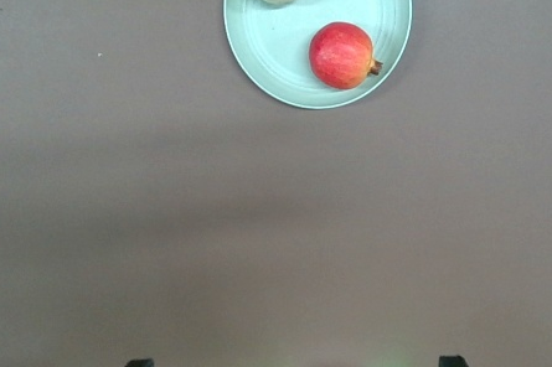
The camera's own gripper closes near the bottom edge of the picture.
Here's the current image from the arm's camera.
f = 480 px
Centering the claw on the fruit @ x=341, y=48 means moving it 3 cm to the right and 17 cm up.
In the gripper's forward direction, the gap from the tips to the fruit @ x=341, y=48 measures 39 cm.
